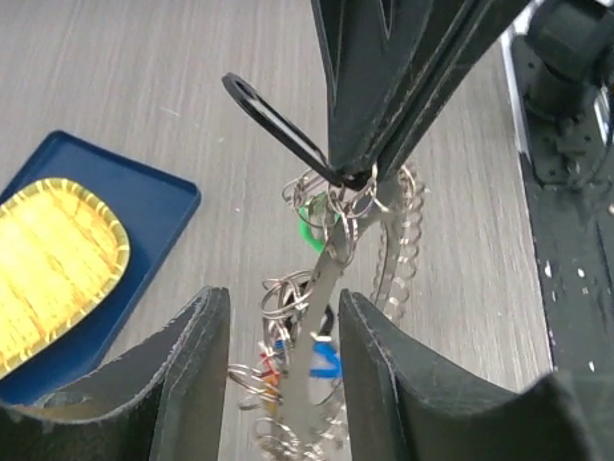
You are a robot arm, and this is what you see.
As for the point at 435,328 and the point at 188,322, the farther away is the point at 435,328.
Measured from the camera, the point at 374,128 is 14.2 cm away.
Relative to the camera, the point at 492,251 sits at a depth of 49.7 cm.
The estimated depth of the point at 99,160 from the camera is 59.7 cm.
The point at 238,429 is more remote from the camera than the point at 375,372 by 35.9 cm.
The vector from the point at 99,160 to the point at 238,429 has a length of 34.5 cm.
